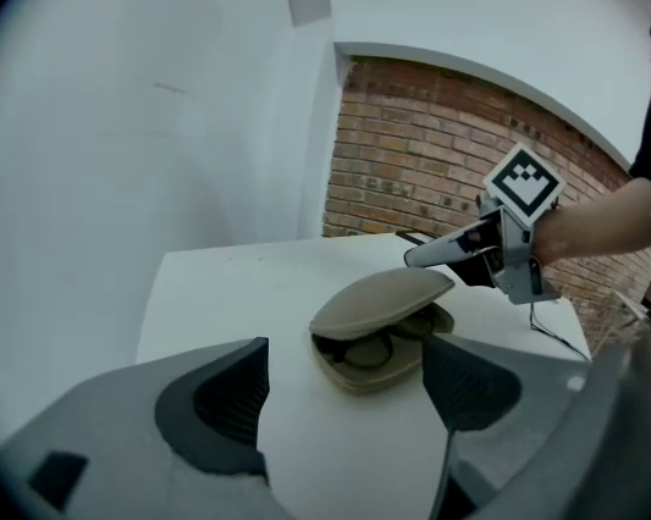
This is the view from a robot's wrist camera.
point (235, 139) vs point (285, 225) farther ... point (285, 225)
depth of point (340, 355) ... 6.2 inches
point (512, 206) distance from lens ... 4.6 inches
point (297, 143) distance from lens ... 21.4 inches
